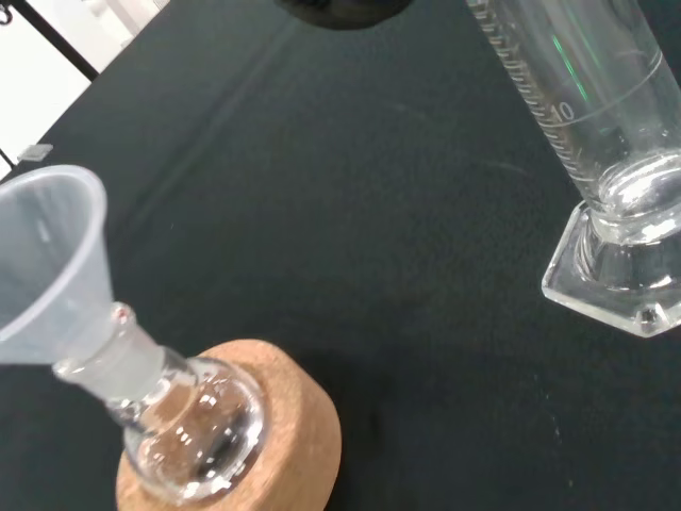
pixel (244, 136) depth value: 43.1cm
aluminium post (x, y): Aluminium post not found
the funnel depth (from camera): 19.3cm
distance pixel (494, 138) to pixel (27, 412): 28.1cm
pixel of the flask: (197, 441)
